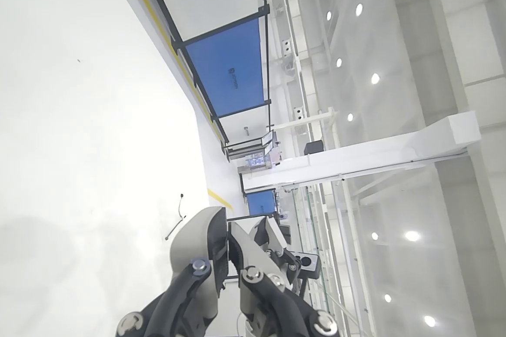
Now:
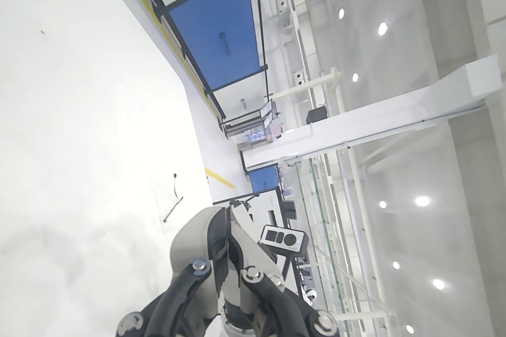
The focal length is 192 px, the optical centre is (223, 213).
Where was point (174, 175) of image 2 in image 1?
[181, 195]
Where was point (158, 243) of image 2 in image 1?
[160, 260]
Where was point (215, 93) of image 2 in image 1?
[221, 119]
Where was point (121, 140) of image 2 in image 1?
[134, 158]
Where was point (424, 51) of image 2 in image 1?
[412, 100]
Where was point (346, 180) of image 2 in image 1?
[340, 210]
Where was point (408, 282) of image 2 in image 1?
[400, 318]
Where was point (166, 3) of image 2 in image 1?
[183, 39]
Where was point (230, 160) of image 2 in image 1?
[229, 182]
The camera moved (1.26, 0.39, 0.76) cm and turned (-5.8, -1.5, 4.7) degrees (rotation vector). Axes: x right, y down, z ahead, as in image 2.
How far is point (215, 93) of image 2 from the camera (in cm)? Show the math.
Same point in image 1: (221, 119)
Lens distortion: small
With the camera's turn undone = (221, 119) rotated by (5.8, 1.5, -4.7) degrees = (217, 94)
Parallax in x = 217 − 215 = 2 px, too small to triangulate
Estimated depth ≈ 232.3 cm
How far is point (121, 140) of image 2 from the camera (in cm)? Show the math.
Same point in image 1: (134, 158)
Lens distortion: small
With the camera's turn undone = (134, 158) rotated by (5.8, 1.5, -4.7) degrees = (132, 145)
Parallax in x = 132 − 121 = 11 px
Pixels from centre = 132 − 223 = -91 px
Depth = (focal length × move right − pixels from centre × move ahead) / parallax = (192 × 1.26 − (-91) × 0.76) / 11 = (241.92 − (-69.16)) / 11 = 311.08 / 11 = 28.3 cm
